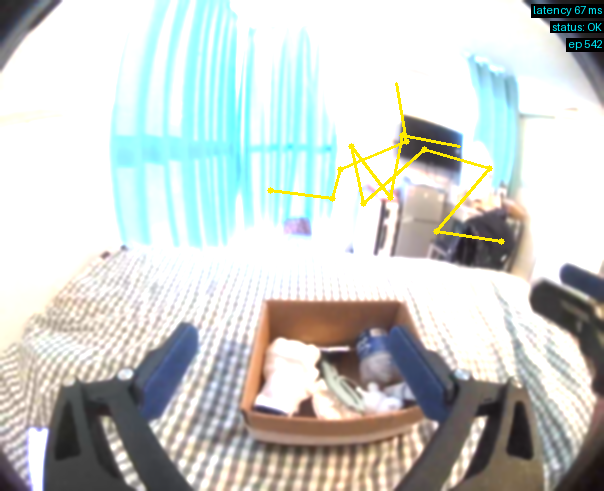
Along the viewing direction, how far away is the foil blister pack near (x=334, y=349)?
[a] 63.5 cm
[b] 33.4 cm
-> [b] 33.4 cm
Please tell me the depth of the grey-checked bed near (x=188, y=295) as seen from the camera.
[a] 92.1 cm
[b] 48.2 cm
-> [b] 48.2 cm
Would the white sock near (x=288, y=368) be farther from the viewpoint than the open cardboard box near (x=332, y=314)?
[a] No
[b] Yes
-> [a] No
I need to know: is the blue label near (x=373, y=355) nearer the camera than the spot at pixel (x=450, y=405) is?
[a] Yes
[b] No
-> [b] No
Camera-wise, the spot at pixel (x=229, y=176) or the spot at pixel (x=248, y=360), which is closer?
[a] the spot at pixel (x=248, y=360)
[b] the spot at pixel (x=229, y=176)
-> [a] the spot at pixel (x=248, y=360)
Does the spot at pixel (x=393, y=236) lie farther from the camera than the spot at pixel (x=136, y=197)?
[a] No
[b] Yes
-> [b] Yes
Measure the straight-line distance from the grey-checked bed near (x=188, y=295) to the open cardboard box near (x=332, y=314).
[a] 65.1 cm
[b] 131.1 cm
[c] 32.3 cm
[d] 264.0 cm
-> [c] 32.3 cm
